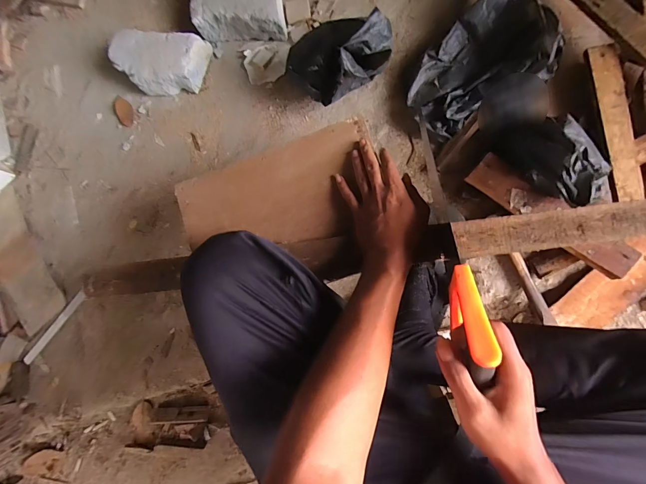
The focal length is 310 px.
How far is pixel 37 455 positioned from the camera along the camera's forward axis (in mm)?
782

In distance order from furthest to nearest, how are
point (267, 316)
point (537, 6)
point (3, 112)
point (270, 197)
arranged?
point (3, 112) → point (537, 6) → point (270, 197) → point (267, 316)

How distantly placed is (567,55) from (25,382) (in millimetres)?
1409

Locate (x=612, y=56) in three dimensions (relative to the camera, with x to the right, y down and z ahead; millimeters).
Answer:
(522, -335, 566)

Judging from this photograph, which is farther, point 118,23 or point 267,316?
point 118,23

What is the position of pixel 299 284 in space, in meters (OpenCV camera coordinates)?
(-0.027, 0.049, 0.362)

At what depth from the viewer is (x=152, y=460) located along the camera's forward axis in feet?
2.426

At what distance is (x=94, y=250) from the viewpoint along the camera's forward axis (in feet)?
2.492

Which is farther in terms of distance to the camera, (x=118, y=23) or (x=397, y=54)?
(x=118, y=23)

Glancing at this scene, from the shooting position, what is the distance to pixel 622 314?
611mm

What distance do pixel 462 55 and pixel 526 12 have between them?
0.398 feet

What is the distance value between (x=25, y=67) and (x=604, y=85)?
4.374 ft

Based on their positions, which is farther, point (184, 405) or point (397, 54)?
point (184, 405)

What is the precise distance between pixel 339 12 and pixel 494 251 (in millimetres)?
632

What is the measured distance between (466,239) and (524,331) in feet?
0.563

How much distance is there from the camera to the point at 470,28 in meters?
0.620

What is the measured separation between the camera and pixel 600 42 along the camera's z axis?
1.973 ft

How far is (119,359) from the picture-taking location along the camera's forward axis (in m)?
0.733

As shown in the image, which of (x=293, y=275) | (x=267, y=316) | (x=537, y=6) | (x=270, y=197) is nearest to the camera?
(x=267, y=316)

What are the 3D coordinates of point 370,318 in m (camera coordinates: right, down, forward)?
(0.047, 0.076, 0.312)

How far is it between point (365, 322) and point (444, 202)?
0.419 m

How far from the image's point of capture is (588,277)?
59.4 centimetres

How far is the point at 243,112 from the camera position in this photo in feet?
2.369
